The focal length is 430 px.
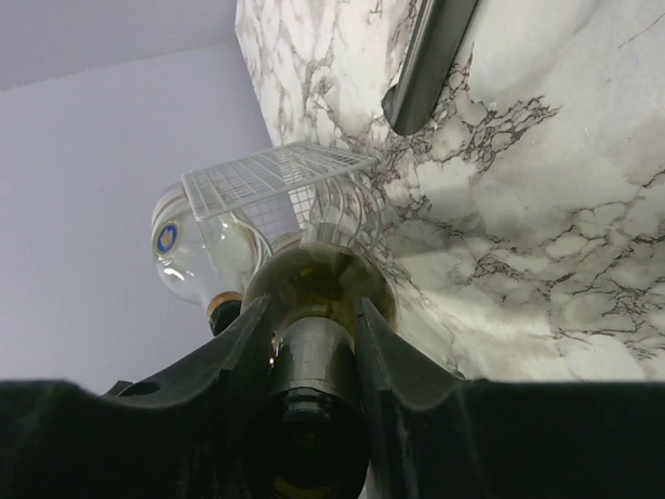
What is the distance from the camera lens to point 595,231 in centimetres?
17.5

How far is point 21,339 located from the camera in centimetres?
63.6

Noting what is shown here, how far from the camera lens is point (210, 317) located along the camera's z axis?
0.27m

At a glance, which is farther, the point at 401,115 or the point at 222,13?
the point at 222,13

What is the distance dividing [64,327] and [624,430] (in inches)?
30.20

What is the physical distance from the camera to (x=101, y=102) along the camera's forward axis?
680 millimetres

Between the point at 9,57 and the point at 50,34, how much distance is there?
0.07 m

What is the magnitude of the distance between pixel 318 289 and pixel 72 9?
58.8 centimetres

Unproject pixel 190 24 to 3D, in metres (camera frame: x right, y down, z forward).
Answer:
(-0.221, -0.350, 0.658)

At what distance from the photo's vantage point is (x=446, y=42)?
0.680ft

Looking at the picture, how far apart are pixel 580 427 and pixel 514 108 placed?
19.2 cm

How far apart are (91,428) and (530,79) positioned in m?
0.20

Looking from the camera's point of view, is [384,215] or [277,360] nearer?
[277,360]

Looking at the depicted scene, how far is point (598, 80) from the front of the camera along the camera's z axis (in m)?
0.15

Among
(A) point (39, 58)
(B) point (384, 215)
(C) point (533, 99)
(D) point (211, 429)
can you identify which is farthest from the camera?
(A) point (39, 58)

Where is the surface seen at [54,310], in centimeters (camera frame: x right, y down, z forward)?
(-43.1, 9.4, 65.0)

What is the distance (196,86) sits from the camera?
0.72m

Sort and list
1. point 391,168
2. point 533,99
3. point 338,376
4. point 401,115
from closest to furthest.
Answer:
point 338,376 < point 533,99 < point 401,115 < point 391,168

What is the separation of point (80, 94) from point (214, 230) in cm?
51.4

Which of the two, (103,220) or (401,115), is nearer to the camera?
(401,115)

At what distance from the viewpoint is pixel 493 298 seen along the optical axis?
25.9cm

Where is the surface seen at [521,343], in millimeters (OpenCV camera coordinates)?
(111, 55, 246)

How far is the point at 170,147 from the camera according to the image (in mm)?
704
